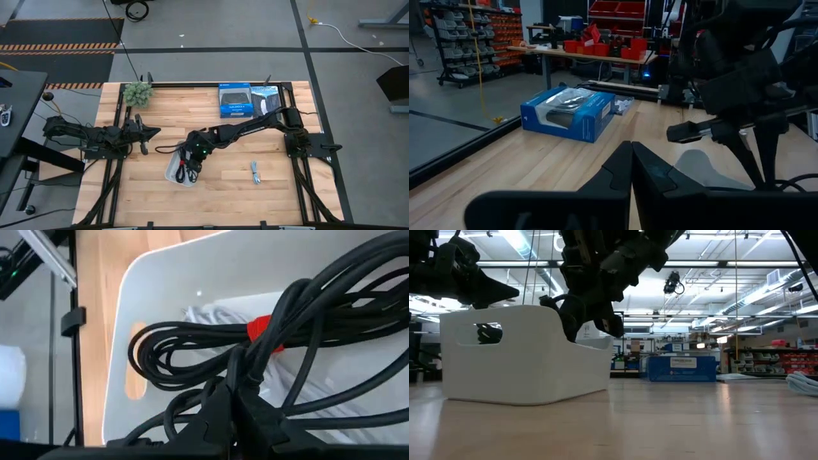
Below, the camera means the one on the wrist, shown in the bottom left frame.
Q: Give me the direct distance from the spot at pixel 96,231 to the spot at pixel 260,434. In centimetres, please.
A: approx. 39.8 cm
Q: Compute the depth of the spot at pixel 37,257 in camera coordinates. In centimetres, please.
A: approx. 47.0 cm
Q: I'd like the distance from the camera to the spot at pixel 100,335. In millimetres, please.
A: approx. 318 mm
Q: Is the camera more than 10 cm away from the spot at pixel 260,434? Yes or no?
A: no
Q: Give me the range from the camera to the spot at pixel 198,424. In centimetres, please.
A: approx. 6.8 cm
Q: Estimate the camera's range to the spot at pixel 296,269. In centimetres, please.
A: approx. 17.5 cm
